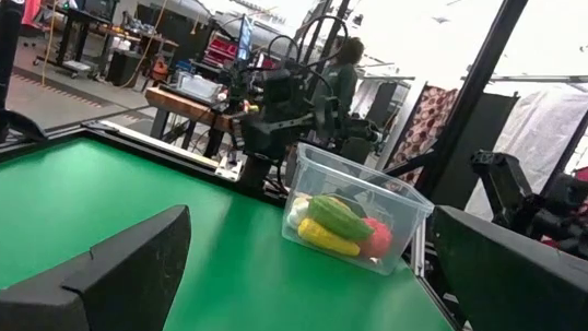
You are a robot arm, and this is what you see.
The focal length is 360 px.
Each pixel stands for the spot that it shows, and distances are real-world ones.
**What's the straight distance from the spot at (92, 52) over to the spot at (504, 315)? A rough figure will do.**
654 centimetres

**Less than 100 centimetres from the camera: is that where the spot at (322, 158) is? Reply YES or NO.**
YES

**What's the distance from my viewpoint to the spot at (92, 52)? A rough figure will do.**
546 centimetres

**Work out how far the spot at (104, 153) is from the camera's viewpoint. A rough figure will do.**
68 centimetres

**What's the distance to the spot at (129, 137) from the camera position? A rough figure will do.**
79 centimetres

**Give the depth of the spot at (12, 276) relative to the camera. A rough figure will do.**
32 centimetres

